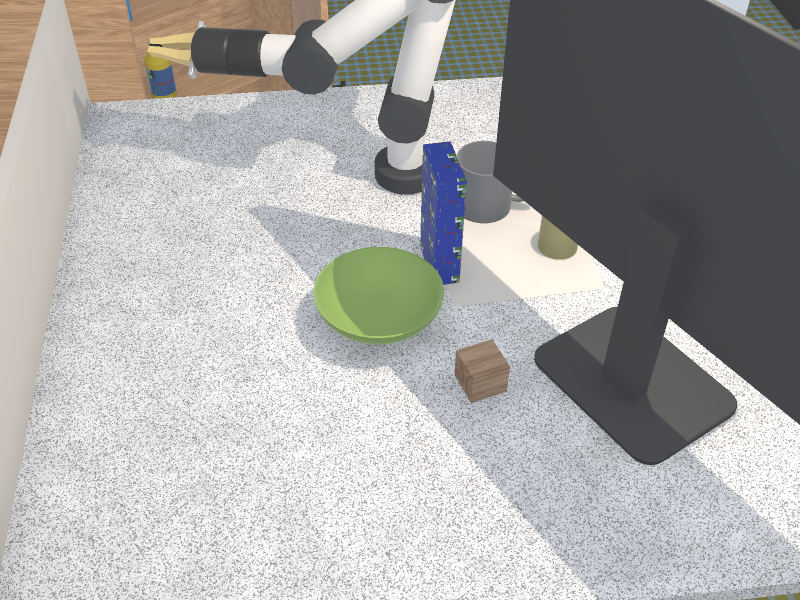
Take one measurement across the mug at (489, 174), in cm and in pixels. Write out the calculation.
Actual size: about 12.4 cm
Edges: (486, 141), (495, 221)
Apparent size = sqrt((495 - 486)^2 + (221 - 141)^2) = 81 px
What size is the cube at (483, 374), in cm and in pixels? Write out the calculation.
Actual size: about 6.6 cm
Edges: (474, 345), (490, 396)
Apparent size = sqrt((490 - 474)^2 + (396 - 345)^2) = 53 px
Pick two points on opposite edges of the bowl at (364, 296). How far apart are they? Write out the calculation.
Actual size: about 17.3 cm
Edges: (314, 296), (443, 296)
Apparent size = 443 - 314 = 129 px
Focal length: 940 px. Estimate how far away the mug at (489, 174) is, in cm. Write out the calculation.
Distance = focal length * actual size / apparent size = 940 * 12.4 / 81 = 143.9 cm
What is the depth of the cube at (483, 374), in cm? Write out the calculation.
Distance = focal length * actual size / apparent size = 940 * 6.6 / 53 = 117.1 cm
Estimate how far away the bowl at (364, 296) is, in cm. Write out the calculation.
Distance = focal length * actual size / apparent size = 940 * 17.3 / 129 = 126.1 cm
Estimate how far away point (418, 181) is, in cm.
145.3
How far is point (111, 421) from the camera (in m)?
1.153
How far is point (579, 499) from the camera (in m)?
1.078
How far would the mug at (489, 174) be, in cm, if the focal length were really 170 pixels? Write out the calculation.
Distance = focal length * actual size / apparent size = 170 * 12.4 / 81 = 26.0 cm
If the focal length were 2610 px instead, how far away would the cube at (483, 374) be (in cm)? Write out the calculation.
Distance = focal length * actual size / apparent size = 2610 * 6.6 / 53 = 325.0 cm
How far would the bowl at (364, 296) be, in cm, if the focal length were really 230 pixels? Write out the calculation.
Distance = focal length * actual size / apparent size = 230 * 17.3 / 129 = 30.8 cm
